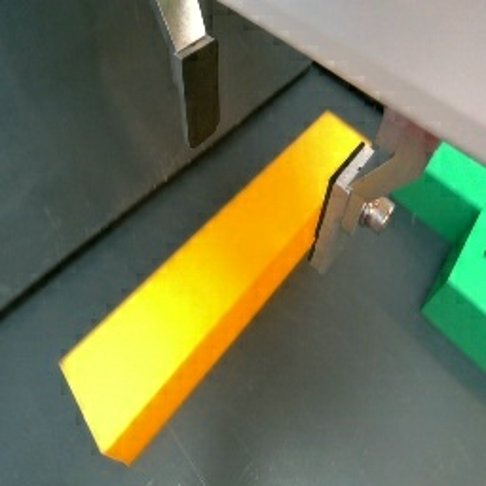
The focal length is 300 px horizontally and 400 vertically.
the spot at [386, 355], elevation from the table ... 0.0 cm
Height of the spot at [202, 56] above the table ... 9.7 cm
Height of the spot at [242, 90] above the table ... 2.0 cm
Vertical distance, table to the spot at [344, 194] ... 8.6 cm
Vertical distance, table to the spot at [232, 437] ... 0.0 cm
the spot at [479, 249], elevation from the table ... 3.0 cm
